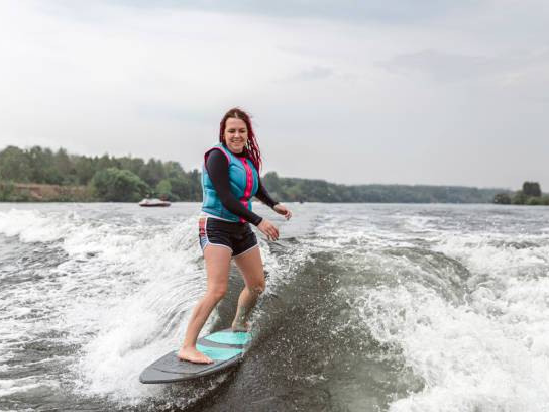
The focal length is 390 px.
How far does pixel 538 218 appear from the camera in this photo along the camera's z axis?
30919 millimetres

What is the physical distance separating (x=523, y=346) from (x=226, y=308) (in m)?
3.47

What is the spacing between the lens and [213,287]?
141 inches

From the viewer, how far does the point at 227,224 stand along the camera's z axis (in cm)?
370

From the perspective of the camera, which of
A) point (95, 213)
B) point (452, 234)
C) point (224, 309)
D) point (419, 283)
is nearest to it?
point (224, 309)

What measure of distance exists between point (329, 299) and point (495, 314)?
2340mm

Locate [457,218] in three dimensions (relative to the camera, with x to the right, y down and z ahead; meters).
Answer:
(13.86, 0.96, 29.96)

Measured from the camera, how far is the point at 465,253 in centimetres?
922

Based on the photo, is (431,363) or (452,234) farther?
(452,234)

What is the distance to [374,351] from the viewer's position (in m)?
4.19

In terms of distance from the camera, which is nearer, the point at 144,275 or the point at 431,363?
the point at 431,363

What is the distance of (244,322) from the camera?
4329 mm

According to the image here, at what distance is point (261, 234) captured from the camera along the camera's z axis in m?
11.2

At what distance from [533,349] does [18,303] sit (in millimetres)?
7365

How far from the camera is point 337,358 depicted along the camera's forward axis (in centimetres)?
407

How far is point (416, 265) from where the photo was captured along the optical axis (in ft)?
25.0

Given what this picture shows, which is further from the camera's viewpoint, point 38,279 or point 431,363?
point 38,279

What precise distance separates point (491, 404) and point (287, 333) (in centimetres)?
217

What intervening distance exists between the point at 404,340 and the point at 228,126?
9.66 ft

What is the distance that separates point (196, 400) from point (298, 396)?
876 mm

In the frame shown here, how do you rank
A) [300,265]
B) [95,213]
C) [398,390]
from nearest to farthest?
[398,390], [300,265], [95,213]

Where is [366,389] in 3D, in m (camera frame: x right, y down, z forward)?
(0.82, 1.63, 3.52)

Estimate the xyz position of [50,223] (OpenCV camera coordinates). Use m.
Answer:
(-9.72, 0.77, 17.02)
